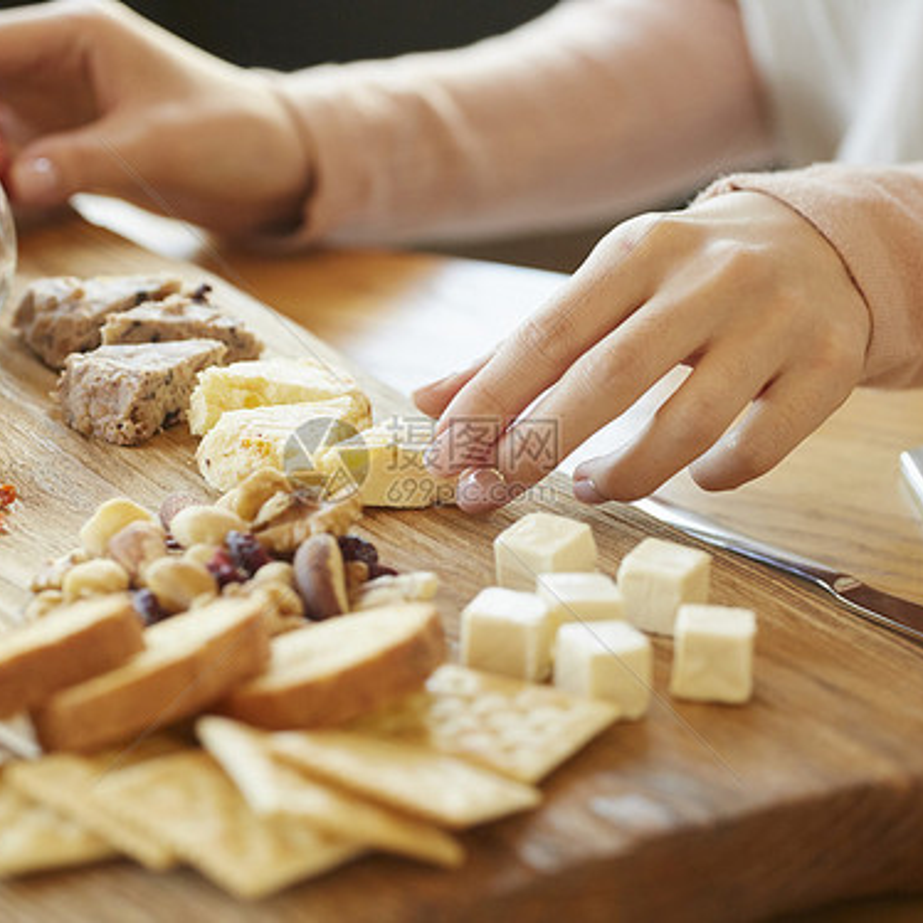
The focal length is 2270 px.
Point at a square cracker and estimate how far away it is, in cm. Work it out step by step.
Pixel: (218, 825)
Endpoints: (107, 778), (326, 869)
Apparent span = sqrt((326 - 107)^2 + (869 - 778)^2) = 237 px
Physical span ≈ 4.6 cm
Depth = focal length * physical span / apparent span = 2270 * 4.6 / 237 = 44.1 cm
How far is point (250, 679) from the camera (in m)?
0.478
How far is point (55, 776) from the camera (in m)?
0.454
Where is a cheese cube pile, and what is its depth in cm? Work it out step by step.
Pixel: (605, 618)
Endpoints: (482, 591), (751, 652)
Apparent span = sqrt((751 - 482)^2 + (652 - 591)^2) = 276 px
Physical span ≈ 6.1 cm
Depth = focal length * physical span / apparent span = 2270 * 6.1 / 276 = 50.2 cm
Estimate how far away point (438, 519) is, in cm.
59.0
